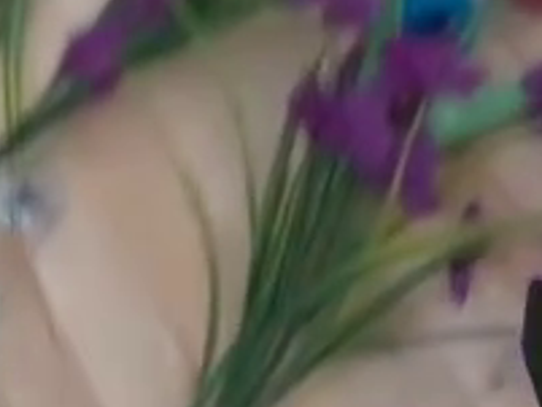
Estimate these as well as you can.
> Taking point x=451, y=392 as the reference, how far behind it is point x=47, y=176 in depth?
0.080 m
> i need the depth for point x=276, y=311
0.346 m
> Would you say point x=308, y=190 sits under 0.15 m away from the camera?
no
